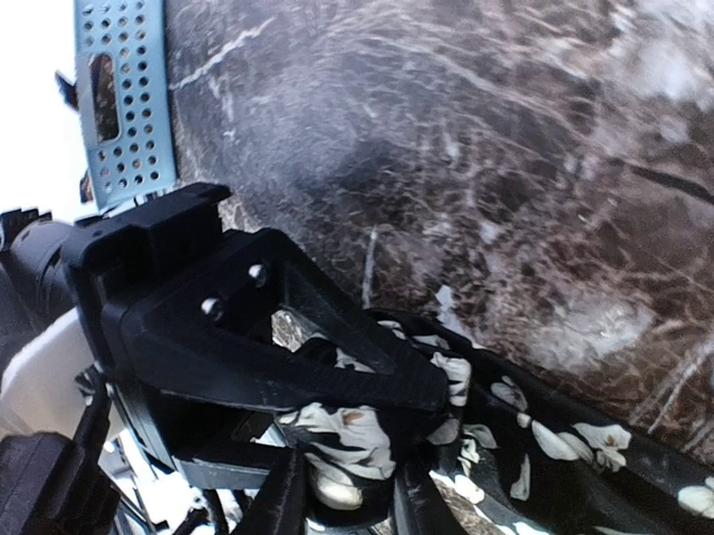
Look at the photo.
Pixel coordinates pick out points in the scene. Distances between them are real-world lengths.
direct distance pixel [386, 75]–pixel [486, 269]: 5.8 cm
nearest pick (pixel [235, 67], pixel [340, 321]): pixel [340, 321]
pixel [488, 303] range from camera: 9.0 cm
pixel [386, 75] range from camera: 9.4 cm
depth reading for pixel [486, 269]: 8.7 cm
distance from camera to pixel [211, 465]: 10.1 cm
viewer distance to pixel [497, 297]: 8.7 cm
